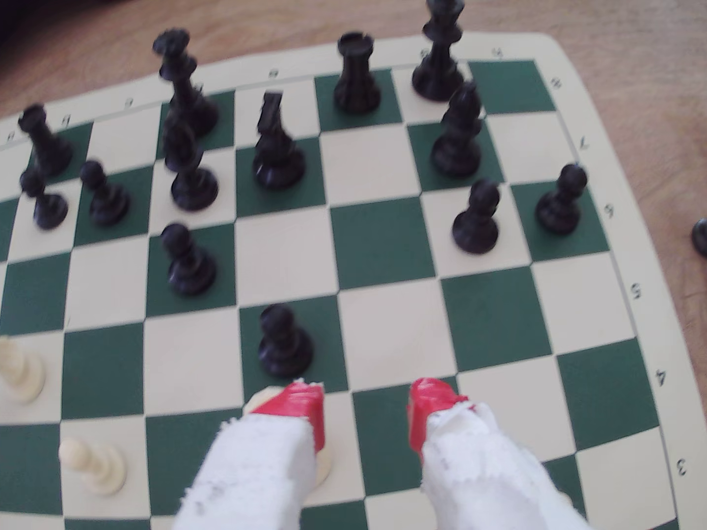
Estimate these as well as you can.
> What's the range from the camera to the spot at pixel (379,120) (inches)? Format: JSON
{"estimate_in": 10.2}
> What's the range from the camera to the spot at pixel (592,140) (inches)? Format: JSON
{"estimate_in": 10.0}
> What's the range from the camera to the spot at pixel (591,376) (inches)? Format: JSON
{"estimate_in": 7.9}
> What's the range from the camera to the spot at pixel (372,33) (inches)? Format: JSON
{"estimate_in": 11.4}
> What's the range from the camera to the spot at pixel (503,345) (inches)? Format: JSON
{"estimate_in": 8.2}
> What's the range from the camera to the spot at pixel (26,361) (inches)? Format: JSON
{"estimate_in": 8.0}
